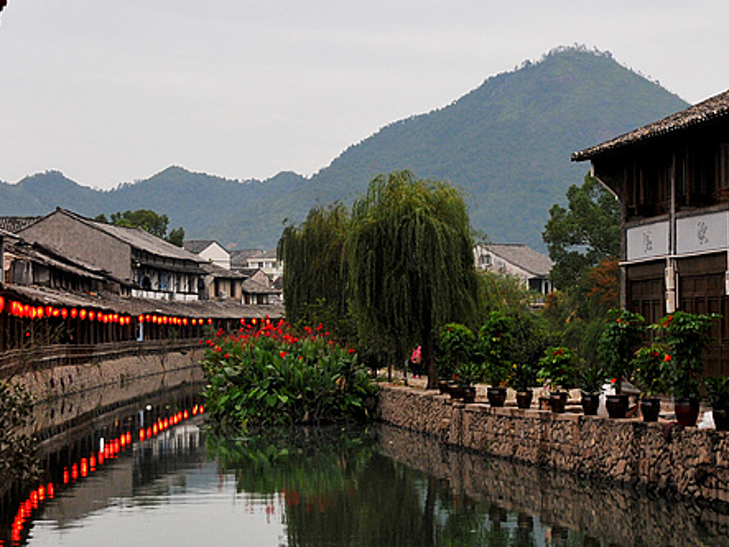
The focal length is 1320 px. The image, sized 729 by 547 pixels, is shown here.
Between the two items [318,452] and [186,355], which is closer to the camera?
[318,452]

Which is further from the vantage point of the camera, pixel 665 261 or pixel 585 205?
pixel 585 205

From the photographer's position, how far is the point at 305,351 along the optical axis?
3317 centimetres

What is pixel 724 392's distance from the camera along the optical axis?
18.1 m

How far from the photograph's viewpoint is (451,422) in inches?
1082

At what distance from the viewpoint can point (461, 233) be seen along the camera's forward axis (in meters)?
32.6

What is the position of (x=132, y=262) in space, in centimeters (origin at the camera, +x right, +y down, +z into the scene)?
(-1232, -55, 7124)

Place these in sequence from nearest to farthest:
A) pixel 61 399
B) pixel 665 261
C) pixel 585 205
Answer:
pixel 665 261 → pixel 61 399 → pixel 585 205

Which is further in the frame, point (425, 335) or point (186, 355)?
point (186, 355)

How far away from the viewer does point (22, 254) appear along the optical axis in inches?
2051

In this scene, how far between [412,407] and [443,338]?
6.48 feet

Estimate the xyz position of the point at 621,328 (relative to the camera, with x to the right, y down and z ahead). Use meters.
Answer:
(4.12, 0.88, 21.06)

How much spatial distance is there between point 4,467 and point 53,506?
47.1 inches

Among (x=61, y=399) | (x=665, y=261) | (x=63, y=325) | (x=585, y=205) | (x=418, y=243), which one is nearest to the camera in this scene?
(x=665, y=261)

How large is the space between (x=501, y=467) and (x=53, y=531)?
347 inches

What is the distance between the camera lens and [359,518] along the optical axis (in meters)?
19.1

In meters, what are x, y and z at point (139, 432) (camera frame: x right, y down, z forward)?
(-5.64, 3.99, 33.43)

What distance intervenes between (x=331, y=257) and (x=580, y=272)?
20412mm

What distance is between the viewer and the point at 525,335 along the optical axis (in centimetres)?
3274

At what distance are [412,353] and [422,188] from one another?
4.12m

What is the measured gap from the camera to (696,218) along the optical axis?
2280 centimetres

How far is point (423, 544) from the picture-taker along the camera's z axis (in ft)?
55.8

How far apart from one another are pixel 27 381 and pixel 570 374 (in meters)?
14.5
